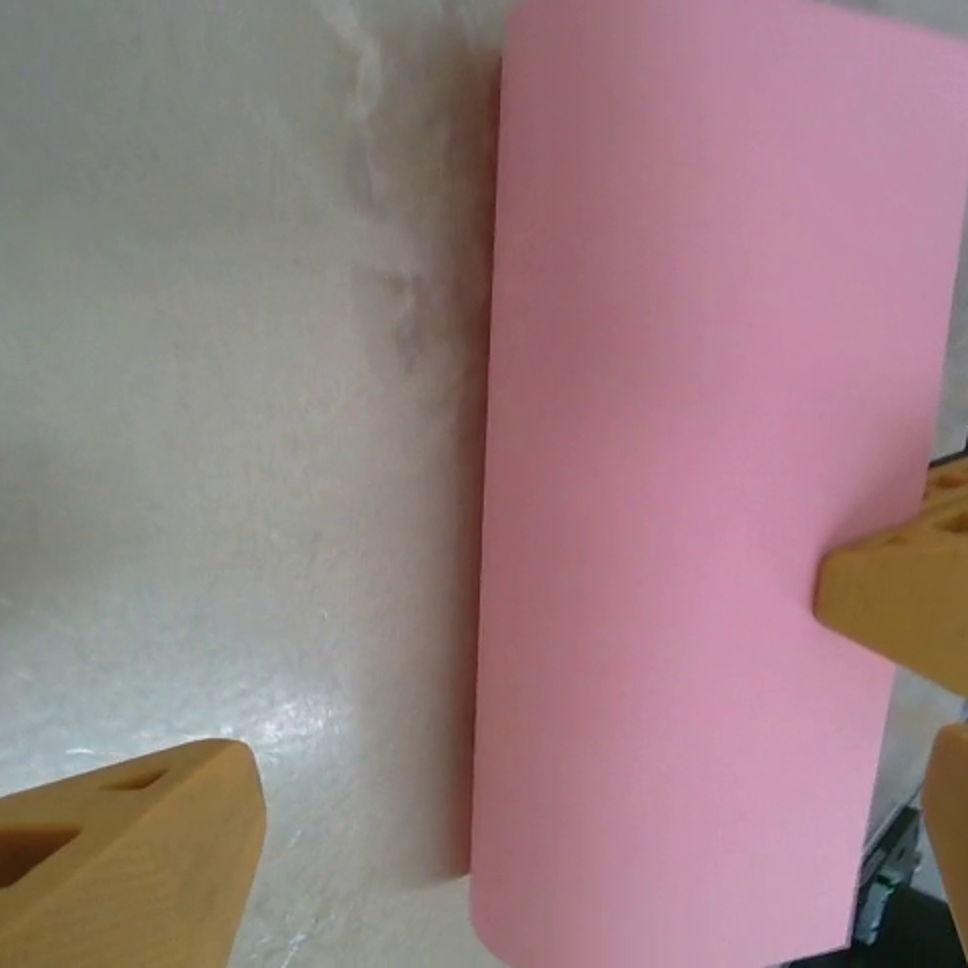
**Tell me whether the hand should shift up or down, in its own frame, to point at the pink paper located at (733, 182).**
Up

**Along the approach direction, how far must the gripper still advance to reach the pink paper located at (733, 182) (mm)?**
71 mm

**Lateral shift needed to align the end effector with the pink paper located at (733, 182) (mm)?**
Right 24 mm

